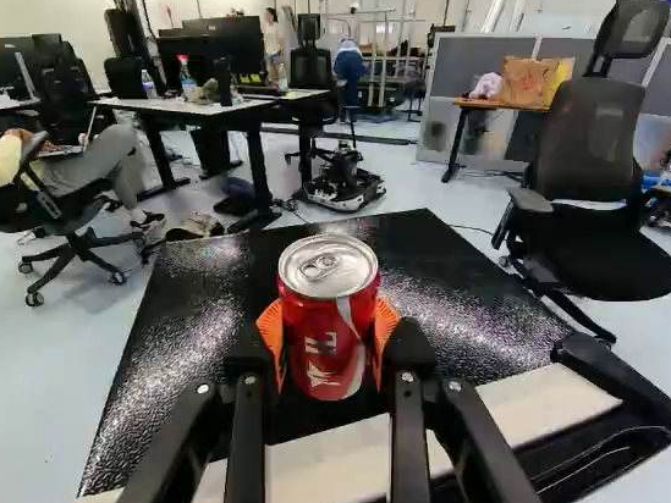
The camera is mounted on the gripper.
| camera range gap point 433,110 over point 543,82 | 109 cm |
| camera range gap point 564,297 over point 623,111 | 21 cm |
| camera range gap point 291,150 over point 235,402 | 371 cm |
